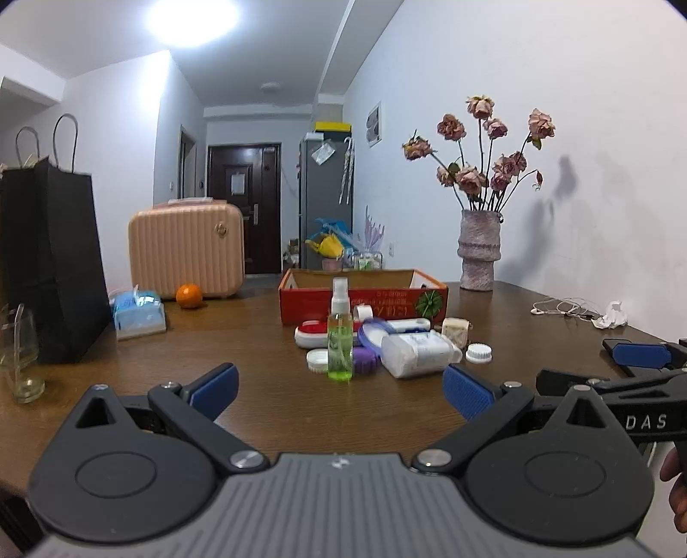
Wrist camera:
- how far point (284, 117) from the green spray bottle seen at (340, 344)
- Somewhere around 504 cm.
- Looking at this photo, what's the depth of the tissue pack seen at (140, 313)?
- Roughly 51 cm.
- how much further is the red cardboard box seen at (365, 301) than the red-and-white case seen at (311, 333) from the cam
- Approximately 11 cm.
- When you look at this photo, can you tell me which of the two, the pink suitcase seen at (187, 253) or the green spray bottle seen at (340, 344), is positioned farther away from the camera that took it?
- It's the pink suitcase.
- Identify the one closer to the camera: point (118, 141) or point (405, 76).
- Point (405, 76).
